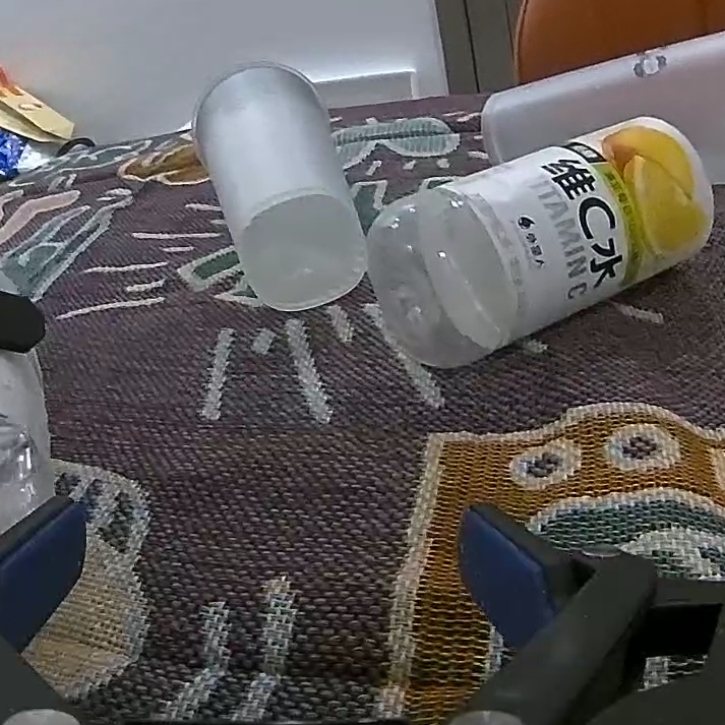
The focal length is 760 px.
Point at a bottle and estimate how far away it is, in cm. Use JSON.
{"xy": [478, 261], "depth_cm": 23.4}
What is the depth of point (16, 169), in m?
1.883
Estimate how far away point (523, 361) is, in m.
0.248
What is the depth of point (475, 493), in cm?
20.0
